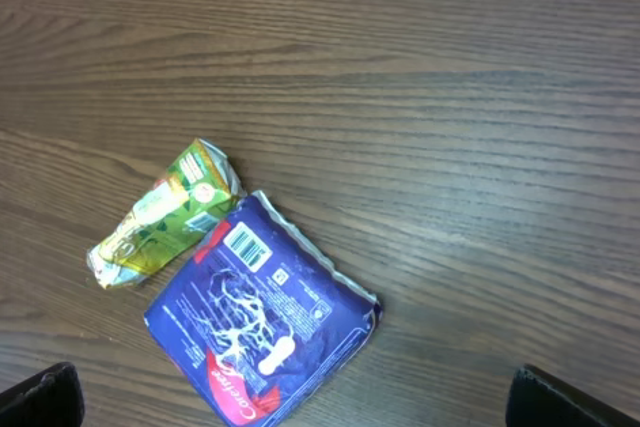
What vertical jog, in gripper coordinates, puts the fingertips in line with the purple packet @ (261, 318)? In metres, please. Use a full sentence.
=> In the gripper's frame, the vertical correction needed to align with the purple packet @ (261, 318) is 0.102 metres down.
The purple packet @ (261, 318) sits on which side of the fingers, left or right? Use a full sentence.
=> With the gripper as reference, the purple packet @ (261, 318) sits to the left.
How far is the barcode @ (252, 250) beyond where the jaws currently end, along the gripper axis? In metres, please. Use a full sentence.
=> The approach-axis offset between the TCP and the barcode @ (252, 250) is 0.189 metres.
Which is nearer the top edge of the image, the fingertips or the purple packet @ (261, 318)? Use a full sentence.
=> The purple packet @ (261, 318) is nearer the top of the image than the fingertips.
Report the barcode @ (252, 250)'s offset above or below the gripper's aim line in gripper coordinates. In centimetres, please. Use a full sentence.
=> For the arm to point straight at the barcode @ (252, 250), its up/down shift in gripper coordinates is 6.6 centimetres down.
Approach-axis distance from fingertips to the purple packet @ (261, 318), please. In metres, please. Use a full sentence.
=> Along where the gripper points, the separation between its tips and the purple packet @ (261, 318) is 0.163 metres.
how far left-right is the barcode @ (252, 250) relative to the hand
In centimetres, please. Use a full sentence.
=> Centering the tool tip on the barcode @ (252, 250) calls for a sideways translation of 2.8 centimetres to the left.
